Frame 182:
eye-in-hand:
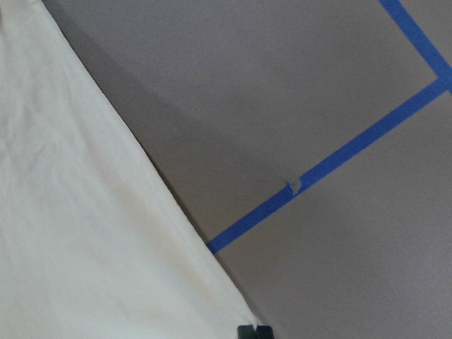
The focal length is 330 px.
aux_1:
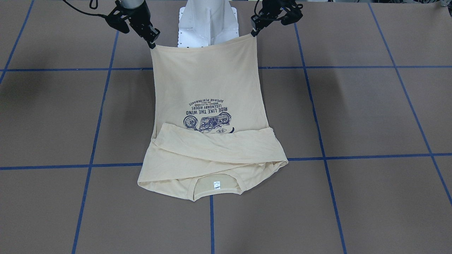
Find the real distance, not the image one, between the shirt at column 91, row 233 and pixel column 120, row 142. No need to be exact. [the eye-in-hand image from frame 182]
It comes to 76 mm.
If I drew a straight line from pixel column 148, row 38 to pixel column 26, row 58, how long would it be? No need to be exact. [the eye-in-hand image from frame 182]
roughly 104 mm
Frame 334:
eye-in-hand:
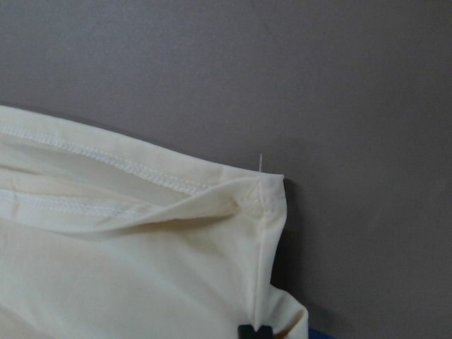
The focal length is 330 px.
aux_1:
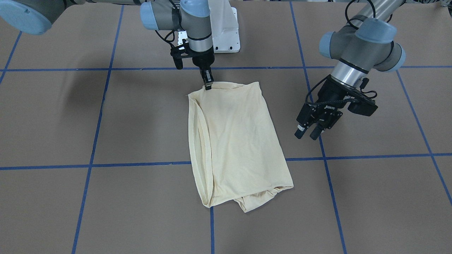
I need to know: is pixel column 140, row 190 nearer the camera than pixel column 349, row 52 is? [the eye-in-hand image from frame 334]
No
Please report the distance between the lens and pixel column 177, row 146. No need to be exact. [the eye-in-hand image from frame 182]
That's 250 mm.
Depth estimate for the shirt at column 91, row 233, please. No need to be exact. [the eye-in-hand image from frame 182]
Looks like 260 mm.
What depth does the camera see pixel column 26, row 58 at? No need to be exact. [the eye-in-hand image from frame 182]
It's about 264 mm away.
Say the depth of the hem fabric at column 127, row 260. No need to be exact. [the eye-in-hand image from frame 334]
The hem fabric at column 127, row 260 sits about 197 mm away.
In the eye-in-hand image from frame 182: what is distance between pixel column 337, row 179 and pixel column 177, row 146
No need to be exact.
approx 121 mm
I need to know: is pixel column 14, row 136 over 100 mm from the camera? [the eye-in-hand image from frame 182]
Yes
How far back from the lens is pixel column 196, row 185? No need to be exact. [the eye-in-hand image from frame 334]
Looks like 190 mm.
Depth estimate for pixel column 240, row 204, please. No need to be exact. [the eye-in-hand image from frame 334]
I'd estimate 180 mm.
